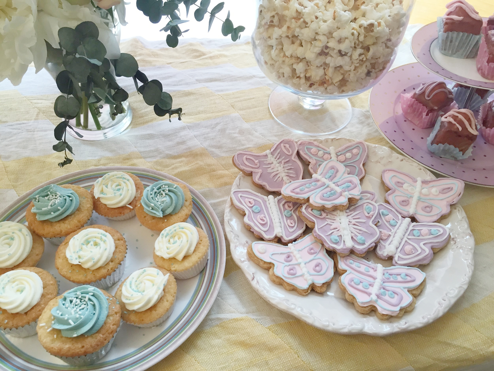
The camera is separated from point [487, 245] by 57.9 centimetres.
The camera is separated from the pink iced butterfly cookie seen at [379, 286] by 51.0 centimetres.
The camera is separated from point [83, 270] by 53.0 centimetres.
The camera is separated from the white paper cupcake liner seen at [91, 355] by 47.7 centimetres.
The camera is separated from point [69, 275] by 52.9 centimetres.
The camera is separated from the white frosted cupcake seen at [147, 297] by 49.2 centimetres.
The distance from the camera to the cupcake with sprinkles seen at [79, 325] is 47.0 centimetres.
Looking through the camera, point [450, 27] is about 64.5 centimetres away.
